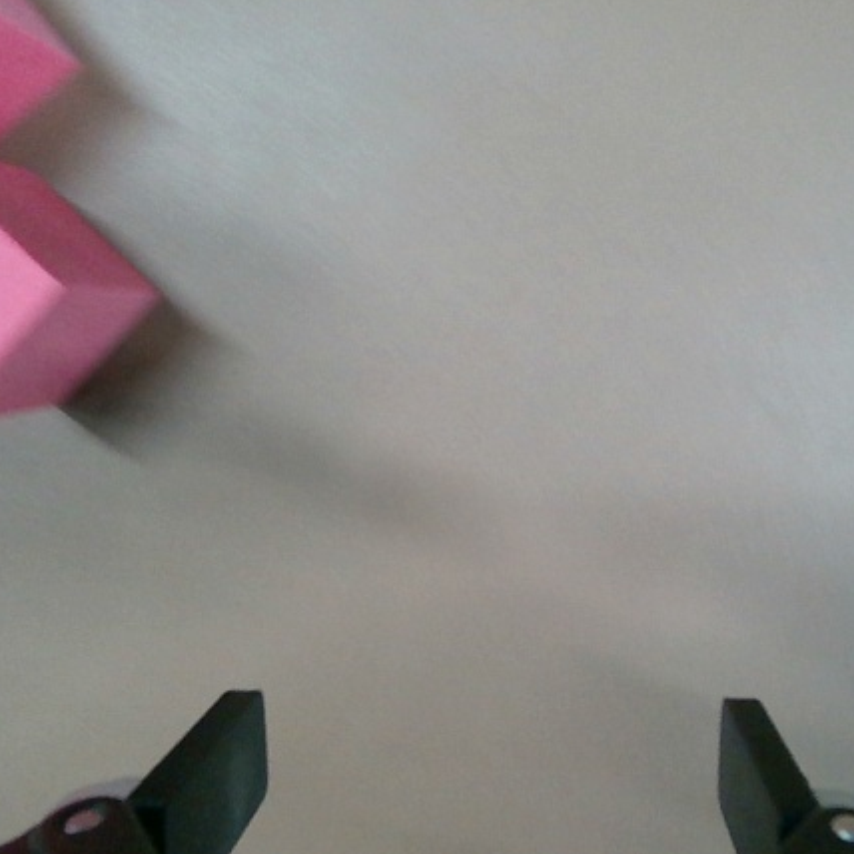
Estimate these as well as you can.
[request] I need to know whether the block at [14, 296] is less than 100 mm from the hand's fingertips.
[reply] no
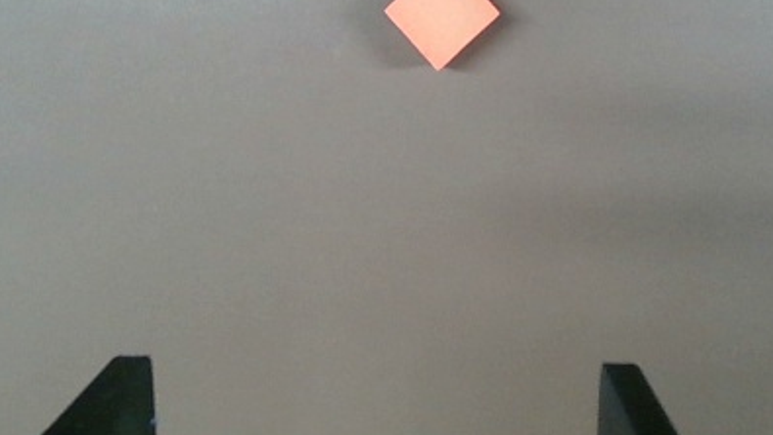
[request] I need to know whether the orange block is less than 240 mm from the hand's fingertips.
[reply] no
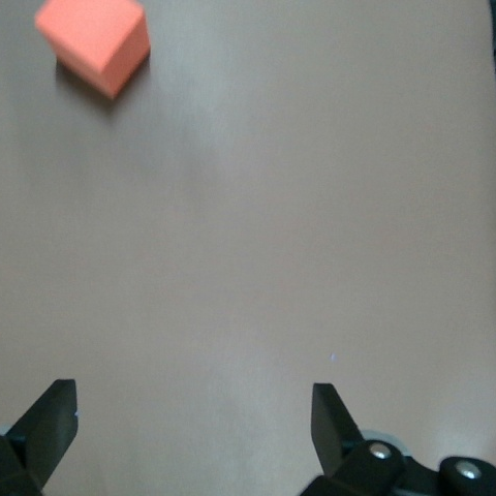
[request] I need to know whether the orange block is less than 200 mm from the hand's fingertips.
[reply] no
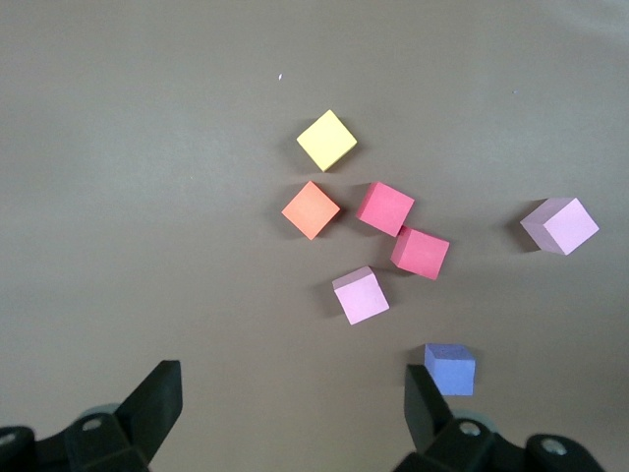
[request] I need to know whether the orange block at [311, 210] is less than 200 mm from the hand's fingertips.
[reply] no
